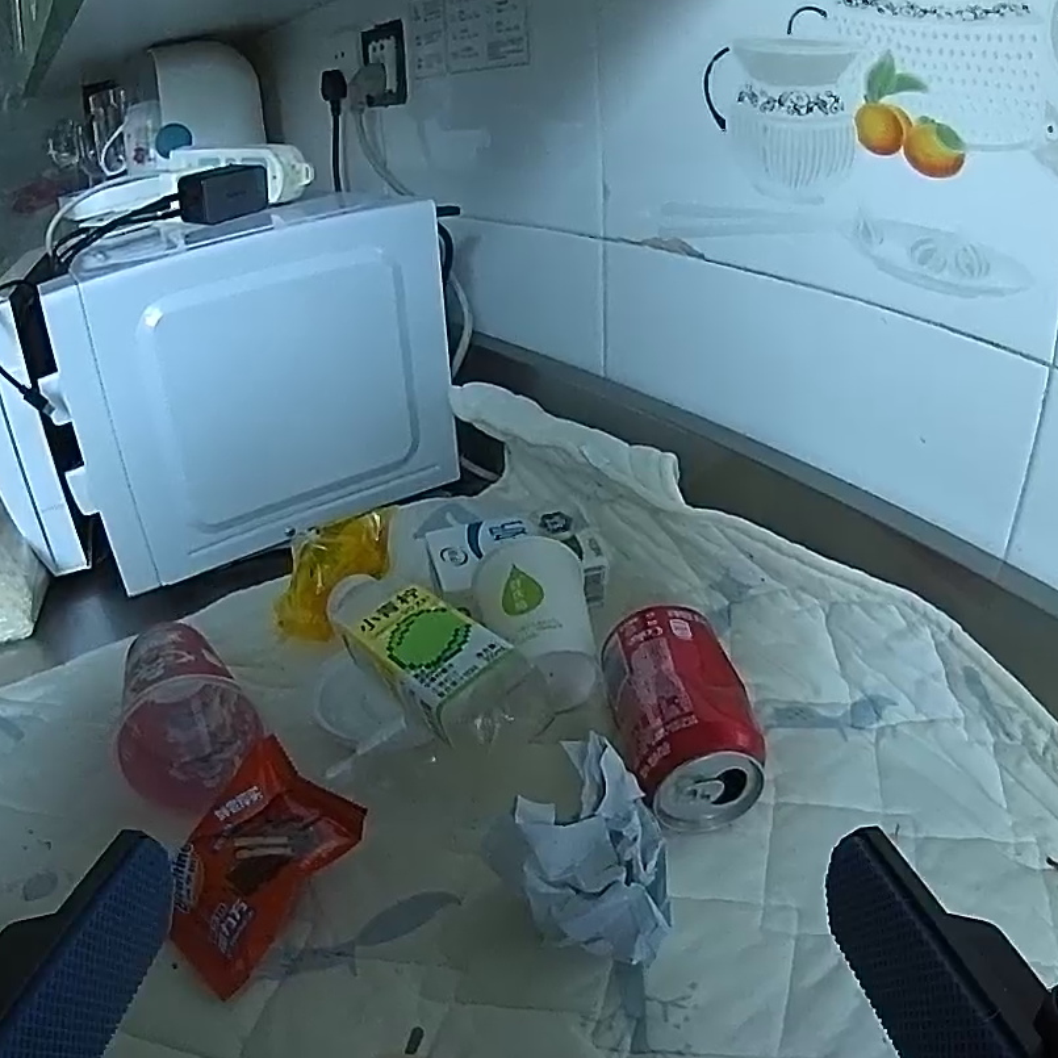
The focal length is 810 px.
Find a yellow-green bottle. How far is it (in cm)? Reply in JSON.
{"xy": [437, 656], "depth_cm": 40.1}
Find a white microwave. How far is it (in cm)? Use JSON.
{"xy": [233, 387], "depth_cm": 53.0}
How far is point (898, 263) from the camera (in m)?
0.35
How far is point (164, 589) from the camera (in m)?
0.59
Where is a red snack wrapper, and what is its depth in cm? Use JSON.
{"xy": [255, 873], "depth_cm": 33.4}
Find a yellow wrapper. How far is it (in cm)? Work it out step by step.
Location: (338, 564)
Endpoints: (314, 642), (353, 517)
Size in the image = sqrt((353 - 314)**2 + (642 - 517)**2) = 131 px
True size ~ 8.5 cm
Distance = focal length * true size / size in the image = 810 * 8.5 / 131 = 52.6 cm
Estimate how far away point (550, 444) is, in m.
0.52
